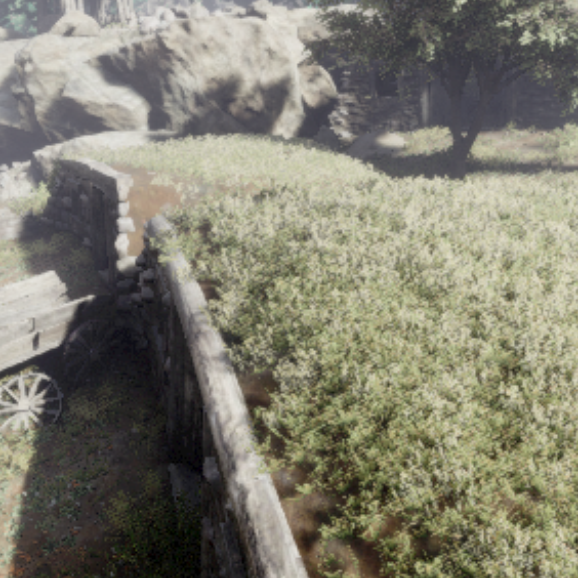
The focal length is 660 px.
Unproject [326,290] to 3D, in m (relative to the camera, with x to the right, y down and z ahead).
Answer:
(0.31, -0.03, 6.30)

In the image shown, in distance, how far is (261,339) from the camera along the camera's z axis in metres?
6.06

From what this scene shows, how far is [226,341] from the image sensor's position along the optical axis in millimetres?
6552

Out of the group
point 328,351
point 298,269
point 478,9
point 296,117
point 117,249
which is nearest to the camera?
point 328,351

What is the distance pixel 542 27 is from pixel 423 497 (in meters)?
12.0

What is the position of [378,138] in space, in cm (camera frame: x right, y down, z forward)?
(256, -460, 1978)

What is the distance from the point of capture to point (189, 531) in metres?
7.10

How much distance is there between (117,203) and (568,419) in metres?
9.68

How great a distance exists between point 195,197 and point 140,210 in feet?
3.72

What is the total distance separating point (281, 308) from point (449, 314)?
1479 mm

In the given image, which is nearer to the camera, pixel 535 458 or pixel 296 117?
pixel 535 458

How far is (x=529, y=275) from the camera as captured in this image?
6.47 m

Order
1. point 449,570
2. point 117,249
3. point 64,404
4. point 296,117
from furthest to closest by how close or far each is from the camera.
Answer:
point 296,117 > point 117,249 > point 64,404 > point 449,570

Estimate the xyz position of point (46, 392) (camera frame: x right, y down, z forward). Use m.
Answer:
(-3.87, 1.60, 10.21)

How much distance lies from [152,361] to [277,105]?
1367cm

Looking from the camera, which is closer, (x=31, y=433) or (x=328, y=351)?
(x=328, y=351)

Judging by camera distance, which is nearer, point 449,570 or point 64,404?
point 449,570

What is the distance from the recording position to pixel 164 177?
12.5m

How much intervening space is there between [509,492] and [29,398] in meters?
7.87

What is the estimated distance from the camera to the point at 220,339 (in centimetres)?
658

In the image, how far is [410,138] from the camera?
2076 cm

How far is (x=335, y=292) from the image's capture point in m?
6.24

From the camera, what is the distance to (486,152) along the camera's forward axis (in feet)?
58.1
